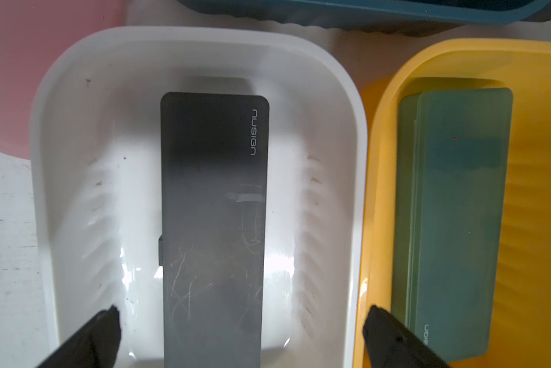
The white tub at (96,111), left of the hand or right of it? Left.
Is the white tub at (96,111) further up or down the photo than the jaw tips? Up.
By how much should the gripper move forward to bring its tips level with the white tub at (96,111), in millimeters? About 99 mm.
